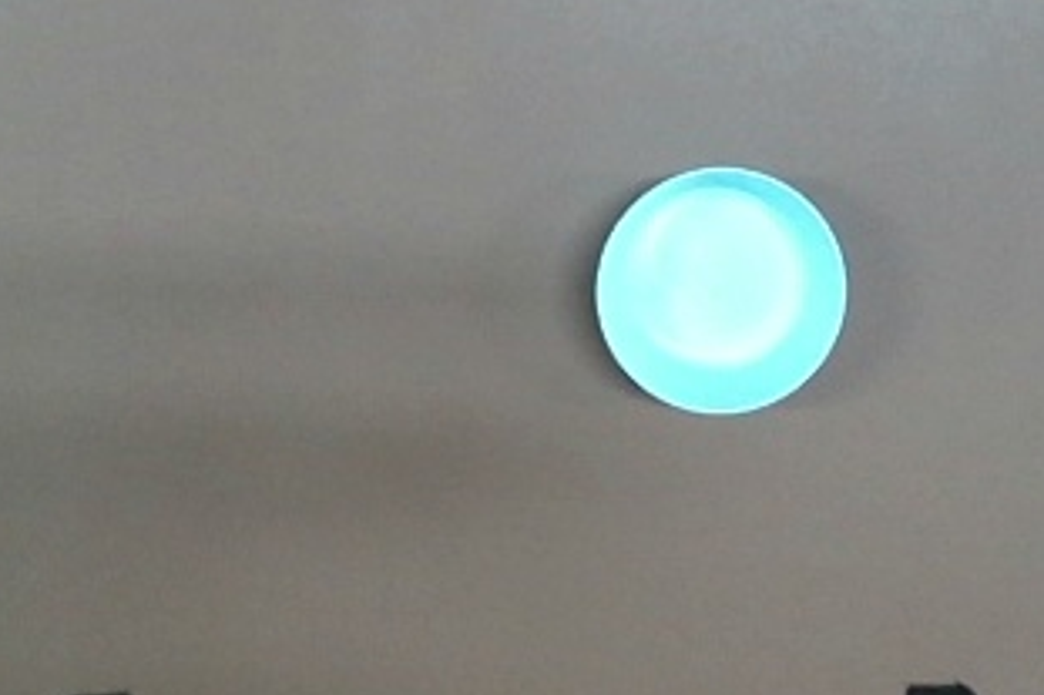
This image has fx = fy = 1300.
**I'm curious how wide the blue bowl at (720, 293) is. Give it in centimetres. No need to be exact.**
12

**i need the depth for the blue bowl at (720, 293)
Give it in centimetres. No need to be exact.**
65

